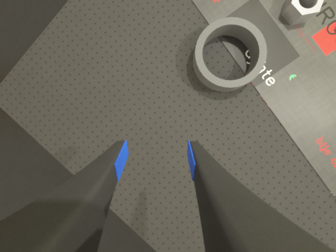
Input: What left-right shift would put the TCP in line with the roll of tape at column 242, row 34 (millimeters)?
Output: 115 millimeters to the right
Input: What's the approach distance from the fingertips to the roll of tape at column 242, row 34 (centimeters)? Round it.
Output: 16 centimeters
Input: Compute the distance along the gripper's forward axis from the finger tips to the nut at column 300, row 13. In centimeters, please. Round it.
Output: 16 centimeters
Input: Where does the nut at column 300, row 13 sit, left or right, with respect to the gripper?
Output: right
